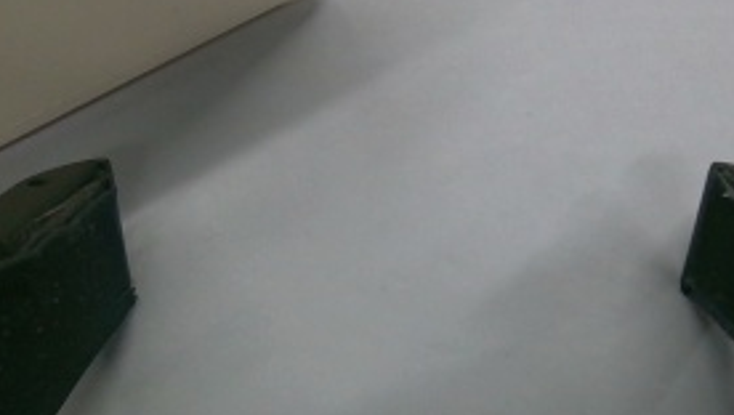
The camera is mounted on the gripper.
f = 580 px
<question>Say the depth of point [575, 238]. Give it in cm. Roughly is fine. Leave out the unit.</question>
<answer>10</answer>
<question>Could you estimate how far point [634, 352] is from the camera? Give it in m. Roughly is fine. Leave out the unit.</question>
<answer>0.09</answer>
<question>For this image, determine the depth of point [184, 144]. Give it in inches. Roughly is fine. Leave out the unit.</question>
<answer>4</answer>
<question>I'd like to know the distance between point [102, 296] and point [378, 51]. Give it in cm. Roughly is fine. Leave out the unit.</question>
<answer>7</answer>
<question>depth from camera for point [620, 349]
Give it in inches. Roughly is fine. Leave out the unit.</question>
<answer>4</answer>
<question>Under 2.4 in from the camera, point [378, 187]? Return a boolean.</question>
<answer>false</answer>
